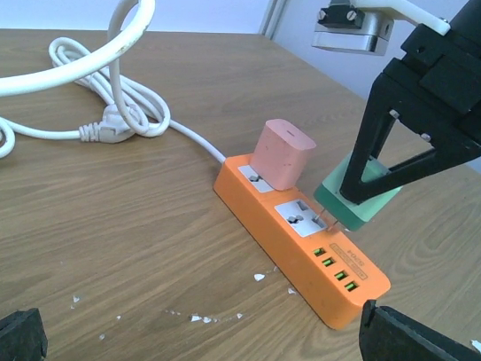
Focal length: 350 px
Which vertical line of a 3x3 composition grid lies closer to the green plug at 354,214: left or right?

right

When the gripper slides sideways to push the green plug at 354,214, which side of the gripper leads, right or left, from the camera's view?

right

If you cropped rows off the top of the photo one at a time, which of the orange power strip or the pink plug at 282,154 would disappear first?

the pink plug

